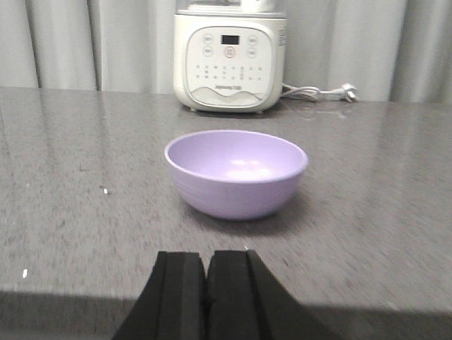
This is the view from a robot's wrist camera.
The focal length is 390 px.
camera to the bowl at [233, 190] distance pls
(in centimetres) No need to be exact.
Maybe 32 cm.

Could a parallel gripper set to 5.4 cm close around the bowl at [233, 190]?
No

